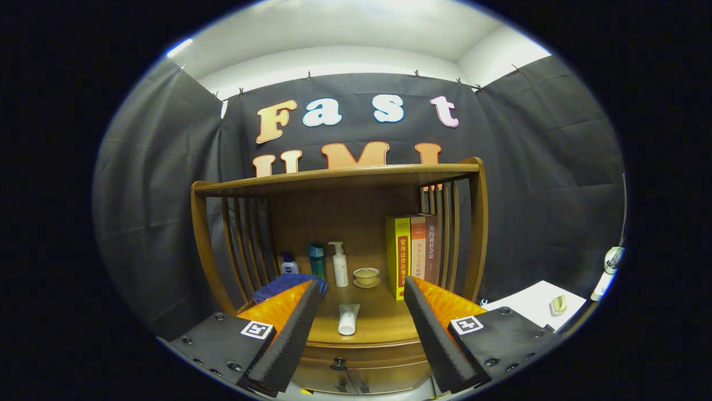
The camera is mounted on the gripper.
Input: Need depth of the spot at (312, 168) from the camera.
Output: ~919mm
Input: Is the spot at (263, 262) at less than 1000mm from the camera? Reply YES or NO.
Output: YES
Input: Between the spot at (475, 158) and the spot at (377, 83), what's closest to the camera?
Output: The spot at (475, 158)
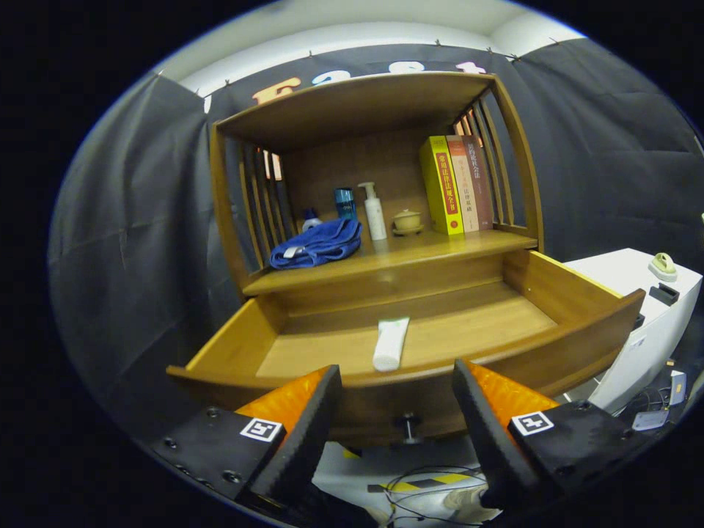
Input: Need depth of the spot at (331, 225) from the camera.
Output: ~520mm
Input: Is the spot at (395, 244) at less than 1000mm from the camera? Reply YES or NO.
Output: YES
Input: Between the spot at (556, 368) and the spot at (440, 138), what's closest to the camera?
Output: The spot at (556, 368)
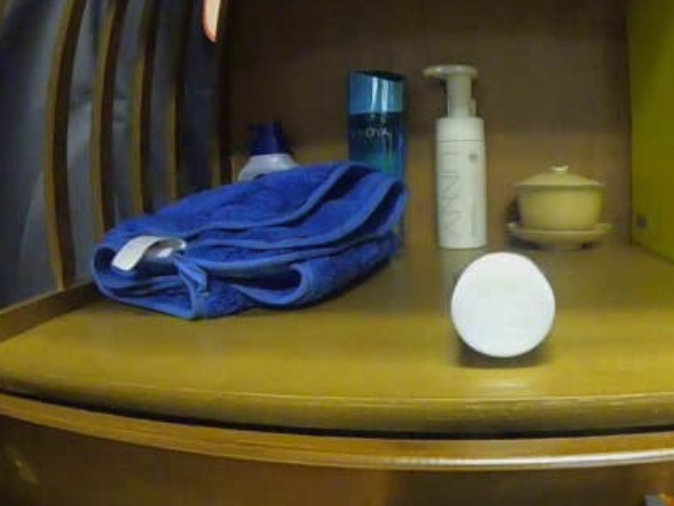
Input: Need depth of the spot at (482, 31) from the camera.
Output: ~451mm
Input: Is the spot at (294, 444) at less than 90mm from the camera? Reply YES or NO.
Output: NO
Input: Between the spot at (584, 155) and the spot at (660, 26), what's closest to the camera?
Output: The spot at (660, 26)
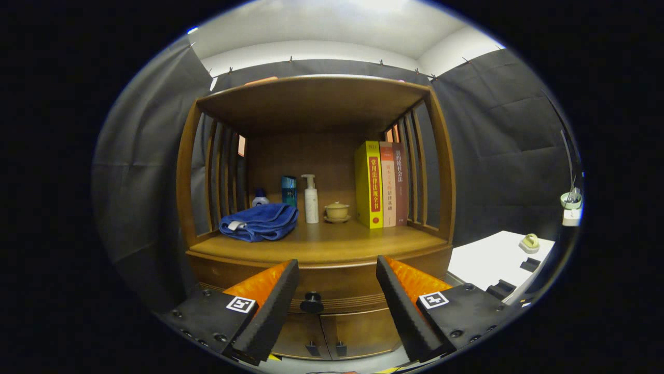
Input: Need depth of the spot at (247, 189) from the camera.
Output: ~566mm
Input: Is the spot at (386, 239) at less than 600mm from the camera? Reply YES or NO.
Output: YES
Input: Between the spot at (205, 135) and the spot at (292, 152), what's closest to the camera?
Output: The spot at (292, 152)
